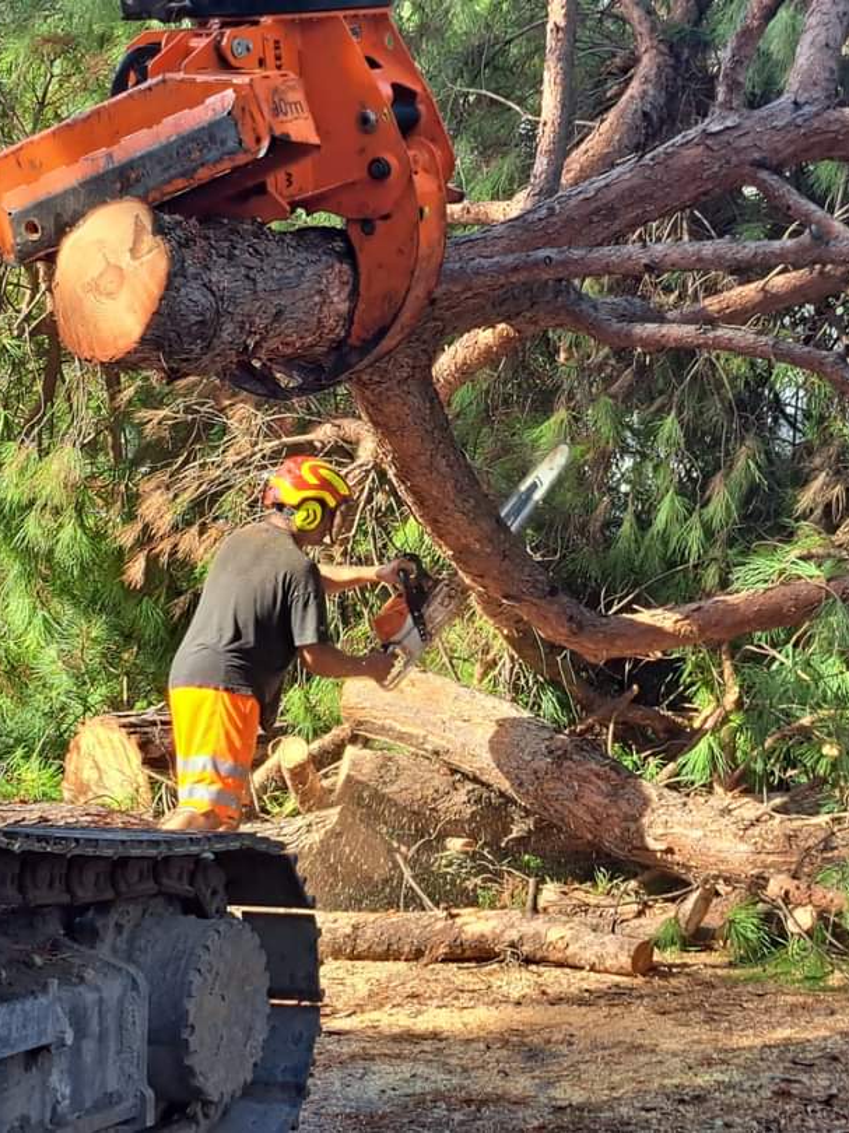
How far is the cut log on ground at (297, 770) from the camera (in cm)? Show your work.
Edges: (283, 738), (312, 811)
Real span ~ 33.4 cm
Span in the image = sqrt((312 - 283)**2 + (811 - 738)**2) = 79 px
Focal length ~ 1520 px
Distance from the camera = focal length * real span / span in the image = 1520 * 33.4 / 79 = 642.6 cm
